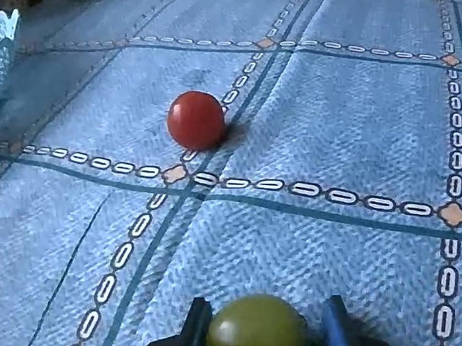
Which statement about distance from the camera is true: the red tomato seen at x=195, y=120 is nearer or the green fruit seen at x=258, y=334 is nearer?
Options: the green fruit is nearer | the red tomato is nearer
the green fruit is nearer
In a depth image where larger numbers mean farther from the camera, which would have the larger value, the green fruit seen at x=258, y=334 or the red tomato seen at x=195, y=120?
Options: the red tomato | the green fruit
the red tomato
